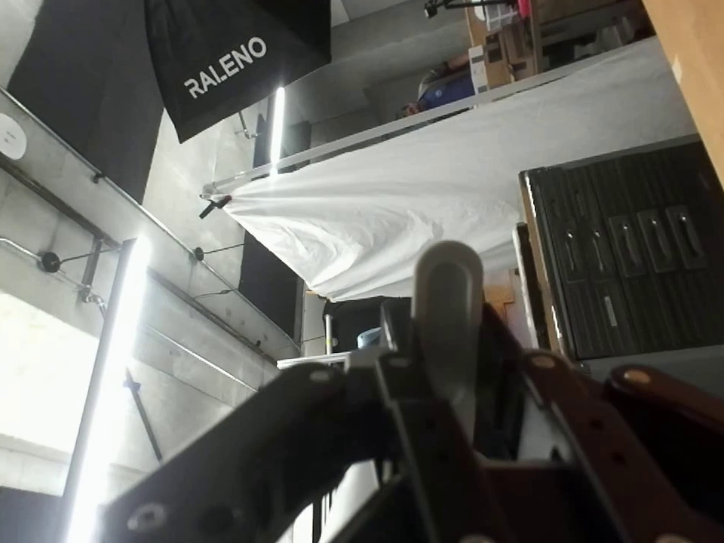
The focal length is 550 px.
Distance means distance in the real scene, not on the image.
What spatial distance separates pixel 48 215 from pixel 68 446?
43.50 inches

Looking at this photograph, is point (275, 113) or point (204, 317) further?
point (275, 113)

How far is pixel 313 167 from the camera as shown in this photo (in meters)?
2.11

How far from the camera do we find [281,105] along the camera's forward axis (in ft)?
16.52

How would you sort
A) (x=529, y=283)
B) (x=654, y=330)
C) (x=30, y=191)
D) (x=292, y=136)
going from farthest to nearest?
(x=292, y=136) → (x=30, y=191) → (x=529, y=283) → (x=654, y=330)

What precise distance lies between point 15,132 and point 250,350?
215.8 centimetres

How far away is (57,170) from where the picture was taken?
2.71 m

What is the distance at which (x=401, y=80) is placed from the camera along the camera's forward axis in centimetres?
564.8

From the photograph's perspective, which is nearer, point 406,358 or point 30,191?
point 406,358

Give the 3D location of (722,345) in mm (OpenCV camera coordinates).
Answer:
(876, 180, 1394)

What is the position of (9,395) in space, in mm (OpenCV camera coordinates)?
(-1400, 493, 2137)

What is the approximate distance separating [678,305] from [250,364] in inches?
123.15

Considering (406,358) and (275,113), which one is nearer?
(406,358)

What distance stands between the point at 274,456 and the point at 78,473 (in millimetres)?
2281

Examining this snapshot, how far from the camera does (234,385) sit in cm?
378.7

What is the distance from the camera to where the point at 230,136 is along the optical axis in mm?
4447

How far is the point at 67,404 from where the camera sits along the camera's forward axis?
2.38m

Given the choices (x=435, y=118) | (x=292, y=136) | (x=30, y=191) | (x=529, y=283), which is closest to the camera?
(x=529, y=283)

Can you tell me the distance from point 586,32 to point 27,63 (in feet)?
10.06

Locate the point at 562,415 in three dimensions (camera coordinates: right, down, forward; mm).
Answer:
(36, 26, 102)

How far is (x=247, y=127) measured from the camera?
4.67 m

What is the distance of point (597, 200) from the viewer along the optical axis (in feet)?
5.69

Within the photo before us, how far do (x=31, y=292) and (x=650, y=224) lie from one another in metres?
2.48
